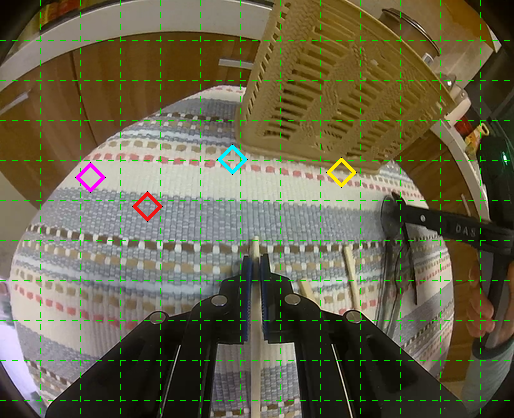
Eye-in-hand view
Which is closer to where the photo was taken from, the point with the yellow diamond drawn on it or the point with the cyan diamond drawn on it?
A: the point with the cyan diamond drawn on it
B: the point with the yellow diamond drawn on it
A: the point with the cyan diamond drawn on it
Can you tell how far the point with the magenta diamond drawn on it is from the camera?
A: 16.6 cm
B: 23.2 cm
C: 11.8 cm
C: 11.8 cm
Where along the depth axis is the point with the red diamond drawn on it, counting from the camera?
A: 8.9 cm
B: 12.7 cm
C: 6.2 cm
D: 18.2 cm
B: 12.7 cm
